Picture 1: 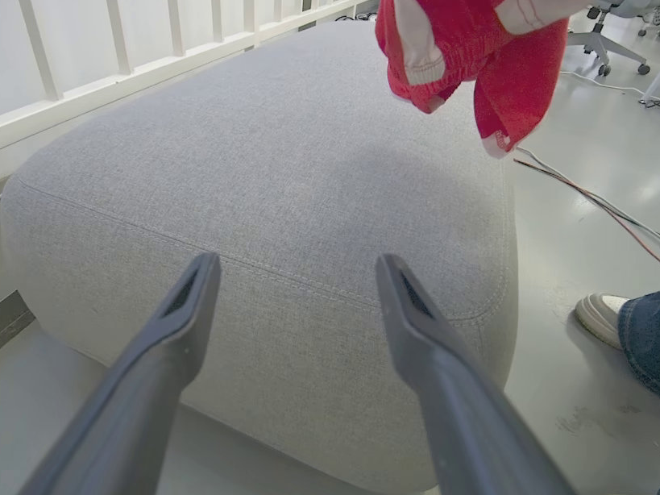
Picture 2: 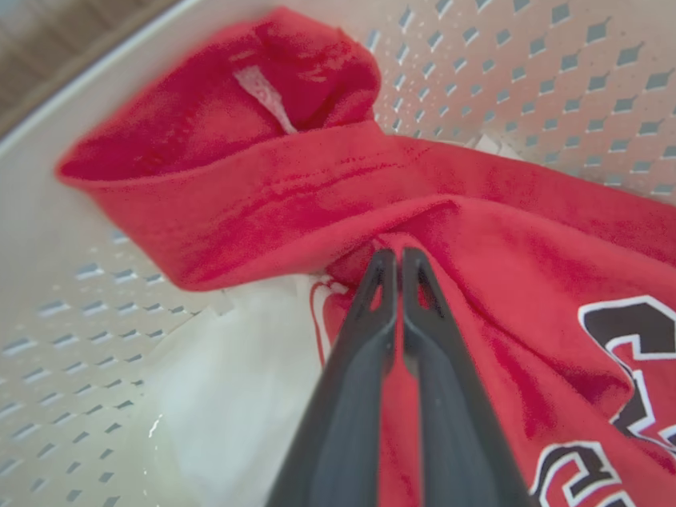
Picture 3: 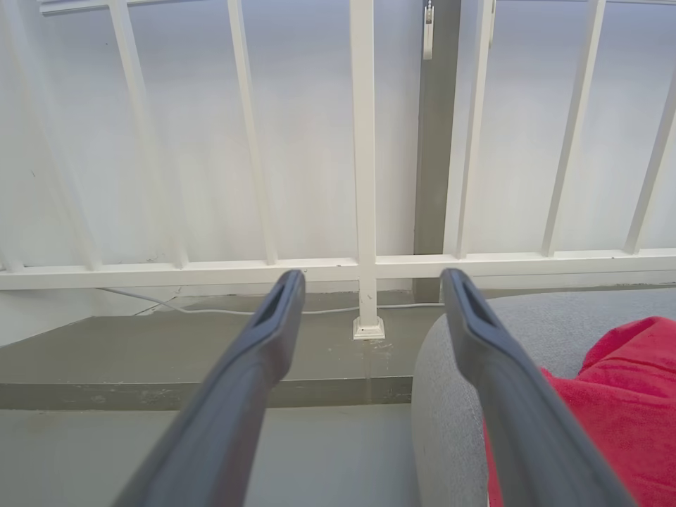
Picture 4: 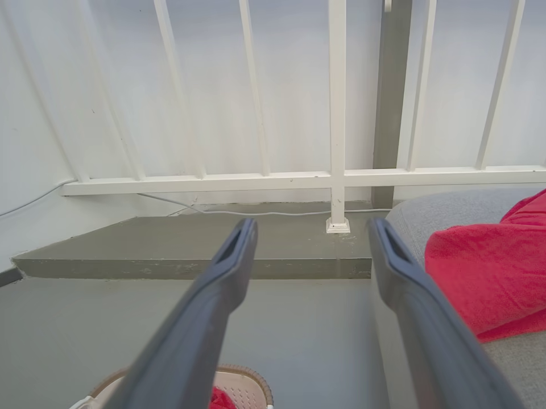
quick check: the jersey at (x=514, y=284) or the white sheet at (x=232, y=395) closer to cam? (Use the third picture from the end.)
jersey
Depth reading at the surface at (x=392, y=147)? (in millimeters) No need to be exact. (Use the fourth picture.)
878
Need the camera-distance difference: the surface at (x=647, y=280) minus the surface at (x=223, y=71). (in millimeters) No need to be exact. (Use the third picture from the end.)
20
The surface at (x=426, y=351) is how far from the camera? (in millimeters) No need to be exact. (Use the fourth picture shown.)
59
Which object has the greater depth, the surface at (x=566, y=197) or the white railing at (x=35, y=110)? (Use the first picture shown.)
surface at (x=566, y=197)
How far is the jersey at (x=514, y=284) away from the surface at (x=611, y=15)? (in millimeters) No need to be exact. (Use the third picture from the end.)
80
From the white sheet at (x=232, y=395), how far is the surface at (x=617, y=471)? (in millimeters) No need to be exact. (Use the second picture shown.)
149
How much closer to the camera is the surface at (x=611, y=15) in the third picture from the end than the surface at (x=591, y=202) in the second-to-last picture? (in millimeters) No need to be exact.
795
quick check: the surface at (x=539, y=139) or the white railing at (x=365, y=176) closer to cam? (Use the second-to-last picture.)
white railing at (x=365, y=176)
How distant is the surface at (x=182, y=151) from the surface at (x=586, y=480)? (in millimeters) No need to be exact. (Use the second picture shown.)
146
